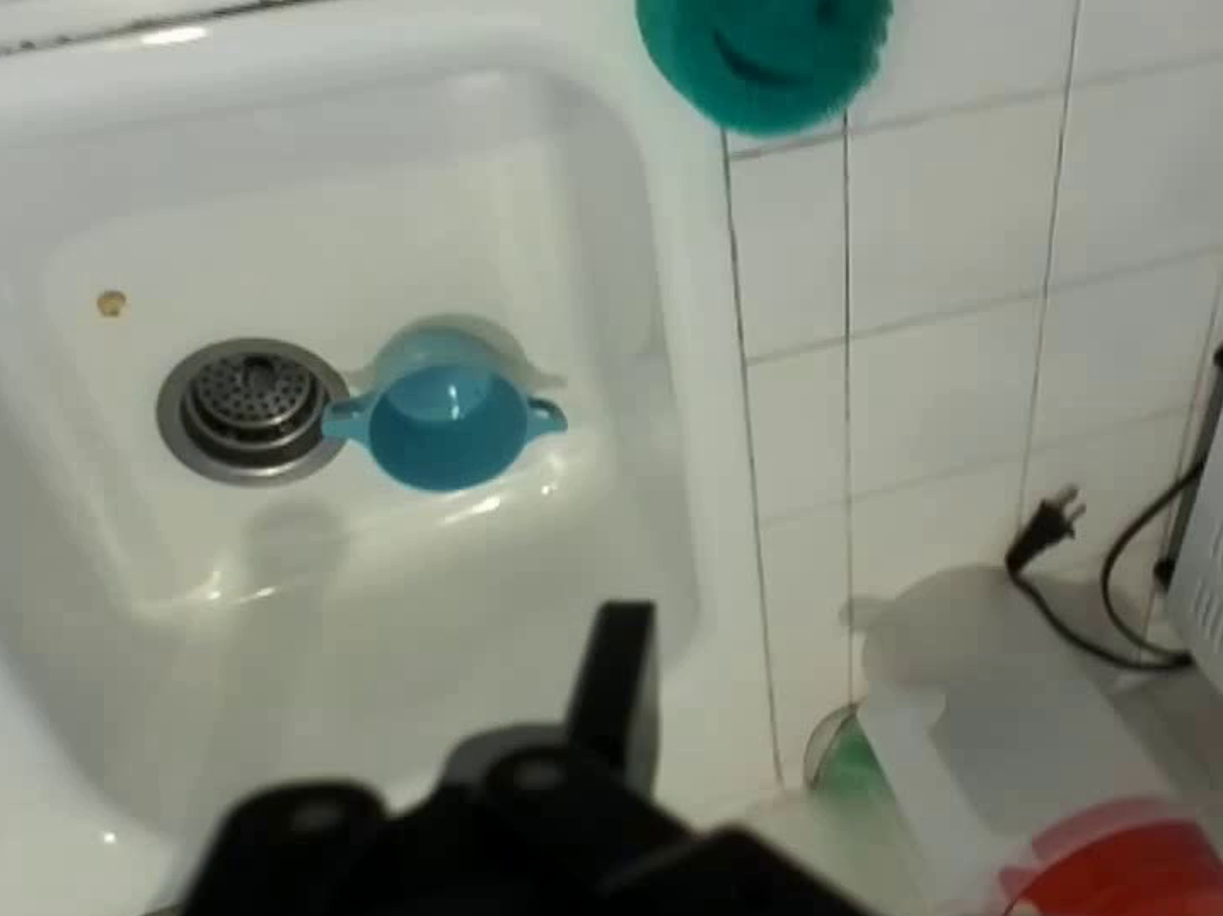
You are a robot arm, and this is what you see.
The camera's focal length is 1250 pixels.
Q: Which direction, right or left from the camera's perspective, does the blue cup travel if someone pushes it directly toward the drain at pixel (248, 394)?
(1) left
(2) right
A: 1
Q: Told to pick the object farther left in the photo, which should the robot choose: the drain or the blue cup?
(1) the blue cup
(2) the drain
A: 2
